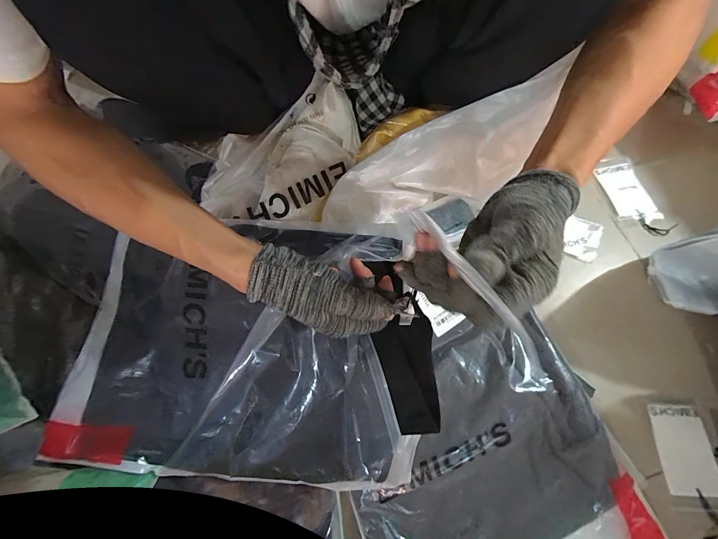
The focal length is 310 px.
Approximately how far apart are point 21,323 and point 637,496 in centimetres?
80.1

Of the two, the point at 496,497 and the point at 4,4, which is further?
the point at 496,497

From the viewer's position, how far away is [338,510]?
370 mm

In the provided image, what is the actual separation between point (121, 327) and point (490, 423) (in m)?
0.49

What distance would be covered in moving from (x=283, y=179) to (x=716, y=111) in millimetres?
697

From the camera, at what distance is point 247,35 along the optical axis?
457 millimetres

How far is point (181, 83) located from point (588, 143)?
1.534 feet

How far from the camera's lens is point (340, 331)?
25.4 cm

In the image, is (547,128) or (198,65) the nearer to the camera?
(547,128)

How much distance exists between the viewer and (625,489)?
0.37m

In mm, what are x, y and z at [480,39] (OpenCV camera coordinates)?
(86, -162, 218)

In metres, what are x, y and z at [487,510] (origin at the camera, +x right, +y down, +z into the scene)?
(0.151, 0.284, 0.365)

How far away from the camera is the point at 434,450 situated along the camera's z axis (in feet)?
1.22

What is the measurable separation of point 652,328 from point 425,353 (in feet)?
1.40

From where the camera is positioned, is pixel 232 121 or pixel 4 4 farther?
pixel 232 121

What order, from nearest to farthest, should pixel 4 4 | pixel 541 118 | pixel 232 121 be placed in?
pixel 4 4
pixel 541 118
pixel 232 121

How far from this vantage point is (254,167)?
0.41 m

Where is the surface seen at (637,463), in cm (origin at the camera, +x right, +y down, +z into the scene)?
(36.1, 25.0, 40.2)

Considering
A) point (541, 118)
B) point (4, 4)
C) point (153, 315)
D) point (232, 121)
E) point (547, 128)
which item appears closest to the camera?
point (4, 4)

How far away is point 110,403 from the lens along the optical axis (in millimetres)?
394

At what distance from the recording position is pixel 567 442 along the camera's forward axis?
1.244 feet

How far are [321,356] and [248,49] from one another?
1.523 ft

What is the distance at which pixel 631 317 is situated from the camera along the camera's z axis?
1.574ft
